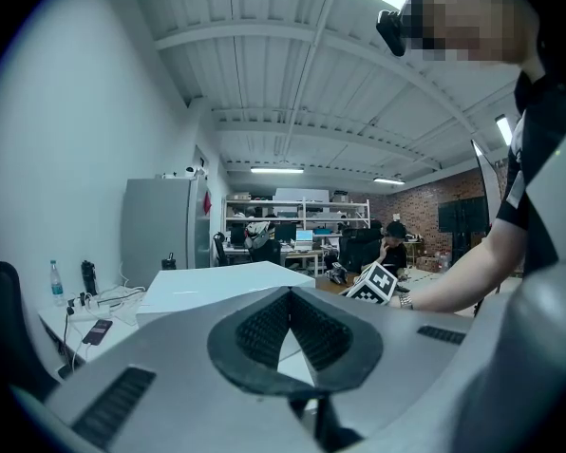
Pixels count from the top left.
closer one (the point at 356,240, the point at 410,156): The point at 356,240.
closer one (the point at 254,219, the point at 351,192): The point at 254,219.
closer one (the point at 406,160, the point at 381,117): The point at 381,117.
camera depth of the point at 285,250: 2.8 metres.
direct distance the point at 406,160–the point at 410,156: 0.4 metres.
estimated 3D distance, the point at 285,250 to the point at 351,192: 3.1 metres.
